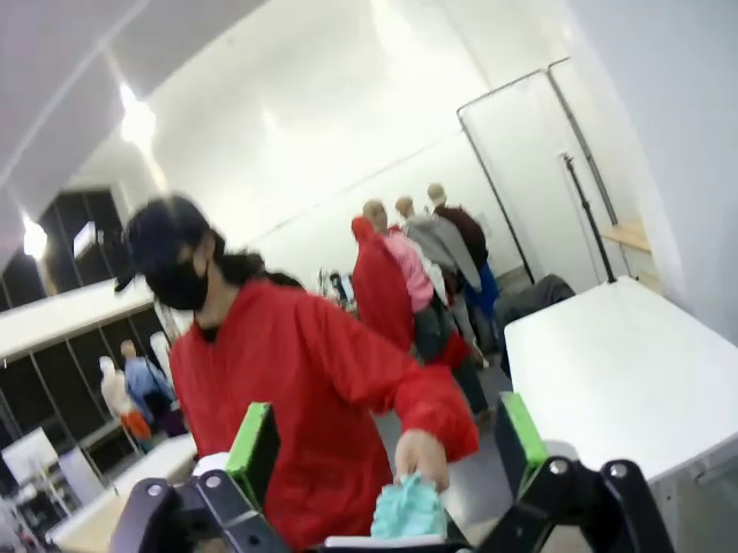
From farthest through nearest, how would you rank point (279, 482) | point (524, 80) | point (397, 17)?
1. point (397, 17)
2. point (524, 80)
3. point (279, 482)

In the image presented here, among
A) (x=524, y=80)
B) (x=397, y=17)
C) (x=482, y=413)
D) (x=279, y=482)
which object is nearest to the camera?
(x=279, y=482)

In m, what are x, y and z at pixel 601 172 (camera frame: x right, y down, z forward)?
(2.154, -1.066, 3.337)

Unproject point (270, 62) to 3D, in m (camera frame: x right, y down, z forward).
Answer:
(-1.475, -3.358, 5.476)

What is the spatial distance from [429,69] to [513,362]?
5.18m

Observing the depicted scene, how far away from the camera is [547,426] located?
2.914ft

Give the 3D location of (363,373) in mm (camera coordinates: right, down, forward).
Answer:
(-9, 155, 732)

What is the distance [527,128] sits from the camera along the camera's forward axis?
11.048ft

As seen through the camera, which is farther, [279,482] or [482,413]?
[482,413]

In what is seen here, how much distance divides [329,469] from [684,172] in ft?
4.51

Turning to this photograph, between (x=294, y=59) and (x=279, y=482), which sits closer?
(x=279, y=482)

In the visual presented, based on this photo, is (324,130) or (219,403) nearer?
(219,403)

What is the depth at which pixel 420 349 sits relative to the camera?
2595mm

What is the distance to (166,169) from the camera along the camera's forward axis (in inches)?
238.86

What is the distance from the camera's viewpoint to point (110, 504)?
25.33 inches

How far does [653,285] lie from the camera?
6.082 feet

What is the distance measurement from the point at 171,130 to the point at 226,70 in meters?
1.33

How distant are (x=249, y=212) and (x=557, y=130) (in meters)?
4.45

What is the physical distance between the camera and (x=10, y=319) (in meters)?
4.49

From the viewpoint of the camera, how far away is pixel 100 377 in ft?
19.02

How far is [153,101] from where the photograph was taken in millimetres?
5818

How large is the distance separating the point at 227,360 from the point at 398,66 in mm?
5652

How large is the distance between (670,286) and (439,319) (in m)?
1.51
